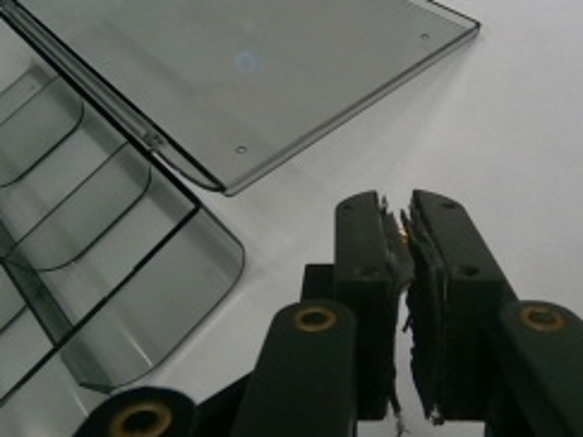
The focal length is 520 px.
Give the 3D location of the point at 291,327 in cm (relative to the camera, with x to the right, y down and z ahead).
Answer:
(0.0, 1.5, 7.1)

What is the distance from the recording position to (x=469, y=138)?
17.7 centimetres

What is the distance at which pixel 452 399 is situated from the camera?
0.077 meters

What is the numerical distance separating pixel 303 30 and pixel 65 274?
0.457ft

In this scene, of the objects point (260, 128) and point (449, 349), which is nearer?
point (449, 349)

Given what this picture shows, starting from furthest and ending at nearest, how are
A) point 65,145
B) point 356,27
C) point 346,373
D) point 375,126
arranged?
point 65,145 → point 356,27 → point 375,126 → point 346,373

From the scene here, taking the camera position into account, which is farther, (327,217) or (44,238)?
(44,238)

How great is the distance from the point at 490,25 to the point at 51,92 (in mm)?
204

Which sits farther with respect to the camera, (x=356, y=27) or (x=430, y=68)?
(x=356, y=27)

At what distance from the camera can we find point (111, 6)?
0.283 meters

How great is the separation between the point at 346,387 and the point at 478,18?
18.6cm

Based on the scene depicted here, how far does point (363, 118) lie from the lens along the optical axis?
0.196 metres

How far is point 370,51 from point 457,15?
3.8cm

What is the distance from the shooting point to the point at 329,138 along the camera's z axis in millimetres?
197

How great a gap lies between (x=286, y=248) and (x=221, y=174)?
40 mm

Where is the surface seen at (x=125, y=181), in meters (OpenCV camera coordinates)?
(-0.066, -0.015, 0.220)

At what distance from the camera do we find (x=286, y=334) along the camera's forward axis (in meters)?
0.070

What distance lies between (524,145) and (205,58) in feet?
0.477

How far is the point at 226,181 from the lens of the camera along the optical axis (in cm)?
15.4

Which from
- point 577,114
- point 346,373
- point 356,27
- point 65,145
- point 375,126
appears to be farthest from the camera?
point 65,145

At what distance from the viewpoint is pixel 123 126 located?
0.172m

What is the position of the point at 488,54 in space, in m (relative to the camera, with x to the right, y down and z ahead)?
(0.075, -0.063, 0.191)

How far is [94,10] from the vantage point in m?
0.285
